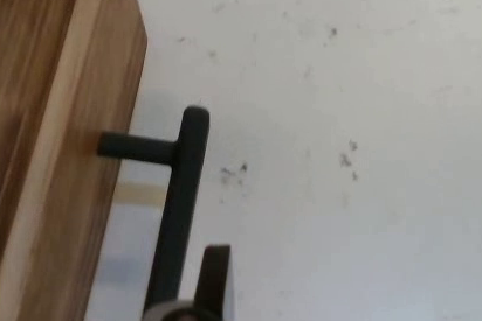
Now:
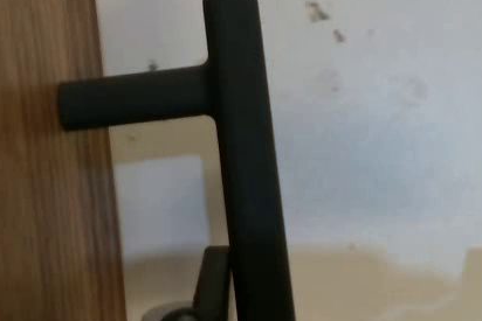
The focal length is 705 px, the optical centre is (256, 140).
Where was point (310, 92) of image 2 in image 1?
[331, 202]
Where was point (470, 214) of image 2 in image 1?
[409, 294]
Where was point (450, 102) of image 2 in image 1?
[410, 228]
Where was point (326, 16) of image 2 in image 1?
[350, 164]
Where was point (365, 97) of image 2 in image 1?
[362, 213]
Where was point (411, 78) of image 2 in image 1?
[390, 209]
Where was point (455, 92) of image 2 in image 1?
[414, 223]
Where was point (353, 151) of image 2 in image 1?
[348, 241]
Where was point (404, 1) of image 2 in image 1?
[395, 167]
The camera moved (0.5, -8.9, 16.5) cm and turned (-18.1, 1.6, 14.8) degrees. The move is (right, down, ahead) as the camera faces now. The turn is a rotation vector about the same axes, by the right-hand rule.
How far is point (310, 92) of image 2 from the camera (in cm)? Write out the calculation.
In image 1: (331, 202)
Lens distortion: small
Without the rotation = (331, 202) rotated by (18.1, -1.6, -14.8) degrees = (297, -41)
Disparity in y = -41 - 92 = -133 px
Pixels from centre = -41 - 140 = -181 px
Depth = (focal length × move down - pixels from centre × move ahead) / disparity = (705 × (-8.9) - (-181) × 16.5) / (-133) = (-6274.5 - (-2986.5)) / (-133) = -3288 / (-133) = 24.7 cm
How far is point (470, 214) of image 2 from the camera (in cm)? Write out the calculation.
In image 1: (409, 294)
Lens distortion: small
Without the rotation = (409, 294) rotated by (18.1, -1.6, -14.8) degrees = (392, 30)
Disparity in y = 30 - 214 = -184 px
Pixels from centre = 30 - 140 = -110 px
Depth = (focal length × move down - pixels from centre × move ahead) / disparity = (705 × (-8.9) - (-110) × 16.5) / (-184) = (-6274.5 - (-1815)) / (-184) = -4459.5 / (-184) = 24.2 cm
